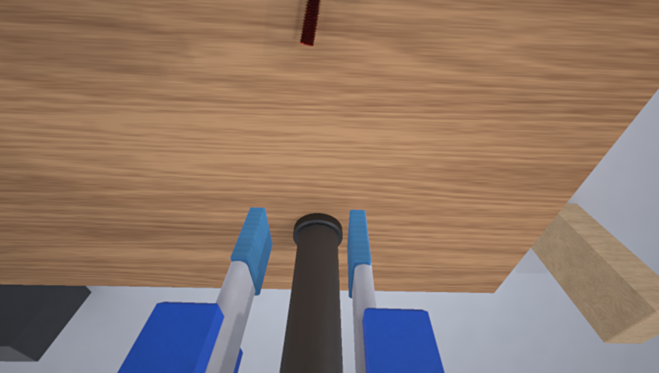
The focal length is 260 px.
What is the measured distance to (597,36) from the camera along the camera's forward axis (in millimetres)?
285

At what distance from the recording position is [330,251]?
1.330 feet

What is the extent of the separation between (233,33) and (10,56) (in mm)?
263

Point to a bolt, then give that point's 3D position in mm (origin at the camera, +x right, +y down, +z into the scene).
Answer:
(310,22), at (-19, -164, 257)

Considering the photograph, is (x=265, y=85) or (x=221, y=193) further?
(x=221, y=193)

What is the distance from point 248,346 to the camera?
239.8 centimetres

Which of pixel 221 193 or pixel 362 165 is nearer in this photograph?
pixel 362 165

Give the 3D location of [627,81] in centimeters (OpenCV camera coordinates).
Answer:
(36.3, -12.8, 31.4)

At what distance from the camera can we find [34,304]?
1.511m

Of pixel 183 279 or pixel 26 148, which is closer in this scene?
pixel 26 148

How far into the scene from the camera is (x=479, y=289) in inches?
23.71

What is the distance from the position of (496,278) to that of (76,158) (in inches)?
31.92

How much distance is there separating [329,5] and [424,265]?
49.3 centimetres

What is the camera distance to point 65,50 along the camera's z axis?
0.961 feet

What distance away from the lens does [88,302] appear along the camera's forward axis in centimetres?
190.7

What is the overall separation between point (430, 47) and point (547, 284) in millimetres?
2187

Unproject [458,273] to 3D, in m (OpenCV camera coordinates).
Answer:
(0.283, 0.191, 0.563)

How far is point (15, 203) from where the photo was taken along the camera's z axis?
1.427ft
